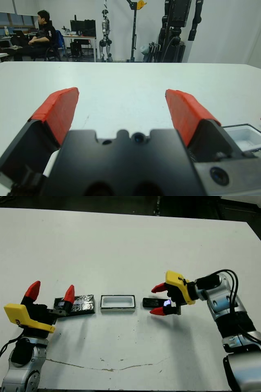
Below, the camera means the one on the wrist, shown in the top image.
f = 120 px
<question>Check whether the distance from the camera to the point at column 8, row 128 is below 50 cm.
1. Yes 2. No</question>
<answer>1. Yes</answer>
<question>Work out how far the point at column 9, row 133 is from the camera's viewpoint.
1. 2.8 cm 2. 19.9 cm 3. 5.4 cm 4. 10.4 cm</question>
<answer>2. 19.9 cm</answer>
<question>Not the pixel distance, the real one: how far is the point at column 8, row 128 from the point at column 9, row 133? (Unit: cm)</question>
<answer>1.6 cm</answer>
